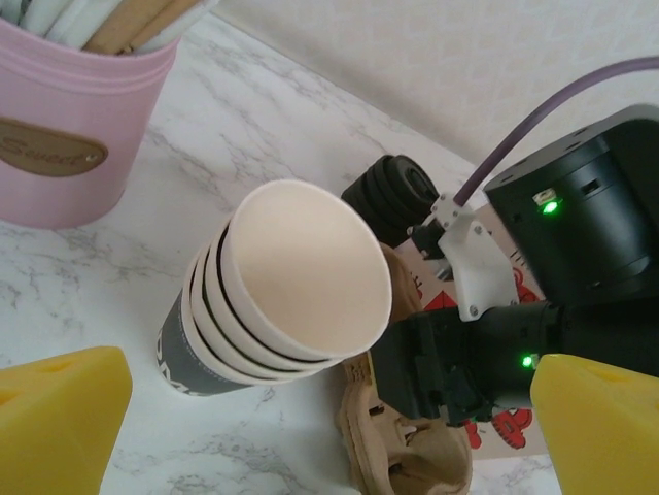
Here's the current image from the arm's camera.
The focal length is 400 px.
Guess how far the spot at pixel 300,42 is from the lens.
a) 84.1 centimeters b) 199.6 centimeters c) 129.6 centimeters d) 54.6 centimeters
d
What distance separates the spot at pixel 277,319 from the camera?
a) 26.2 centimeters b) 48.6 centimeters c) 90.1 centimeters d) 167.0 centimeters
a
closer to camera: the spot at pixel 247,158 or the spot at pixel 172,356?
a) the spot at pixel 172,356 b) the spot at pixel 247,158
a
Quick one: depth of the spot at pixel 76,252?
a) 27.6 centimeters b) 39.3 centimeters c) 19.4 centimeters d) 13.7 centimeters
a
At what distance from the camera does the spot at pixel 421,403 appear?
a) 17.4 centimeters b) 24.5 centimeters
b
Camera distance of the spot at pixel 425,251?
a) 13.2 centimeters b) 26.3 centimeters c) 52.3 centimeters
b
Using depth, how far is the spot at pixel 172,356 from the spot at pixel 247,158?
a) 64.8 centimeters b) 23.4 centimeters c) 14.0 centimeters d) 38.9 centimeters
b
